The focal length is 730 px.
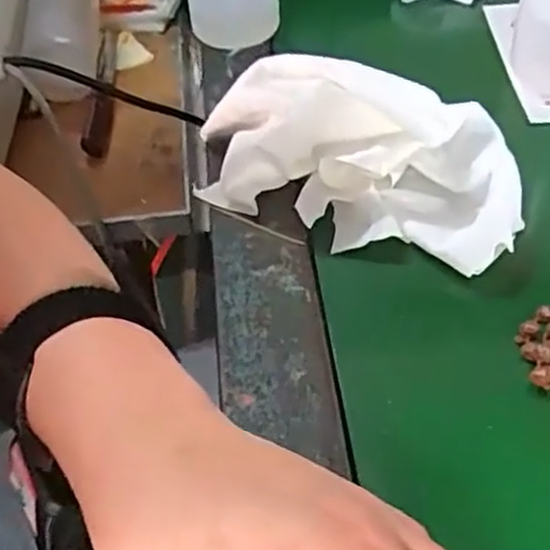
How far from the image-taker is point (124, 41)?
72.5cm

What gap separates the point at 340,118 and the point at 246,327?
0.128 m

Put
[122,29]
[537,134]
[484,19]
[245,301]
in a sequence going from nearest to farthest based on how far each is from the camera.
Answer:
[245,301]
[537,134]
[484,19]
[122,29]

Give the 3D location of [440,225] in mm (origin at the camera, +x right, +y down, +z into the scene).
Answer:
(85, -25, 380)

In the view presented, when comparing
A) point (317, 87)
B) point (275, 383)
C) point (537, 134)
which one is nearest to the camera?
point (275, 383)

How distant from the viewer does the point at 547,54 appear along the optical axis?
0.471m

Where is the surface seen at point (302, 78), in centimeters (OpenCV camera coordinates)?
(1.4, -10.2, 39.0)

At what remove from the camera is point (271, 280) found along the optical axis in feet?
1.177

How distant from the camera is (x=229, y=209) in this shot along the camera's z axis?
1.306ft

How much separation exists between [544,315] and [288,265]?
0.123m

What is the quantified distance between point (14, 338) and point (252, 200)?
6.71 inches

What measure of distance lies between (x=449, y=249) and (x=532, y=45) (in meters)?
0.186

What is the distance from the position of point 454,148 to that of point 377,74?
69 millimetres

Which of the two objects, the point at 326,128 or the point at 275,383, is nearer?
the point at 275,383

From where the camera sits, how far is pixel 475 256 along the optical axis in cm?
35.5

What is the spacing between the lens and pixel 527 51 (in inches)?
18.79

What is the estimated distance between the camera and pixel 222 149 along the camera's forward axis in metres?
0.433

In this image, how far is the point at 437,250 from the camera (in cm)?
36.4

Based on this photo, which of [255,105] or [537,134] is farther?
[537,134]

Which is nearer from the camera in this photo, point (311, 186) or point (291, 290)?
point (291, 290)

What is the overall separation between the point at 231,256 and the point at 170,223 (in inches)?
7.16

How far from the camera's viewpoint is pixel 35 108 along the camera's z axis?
63.8 cm

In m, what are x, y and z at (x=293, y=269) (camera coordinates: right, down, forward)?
(0.009, -0.003, 0.362)
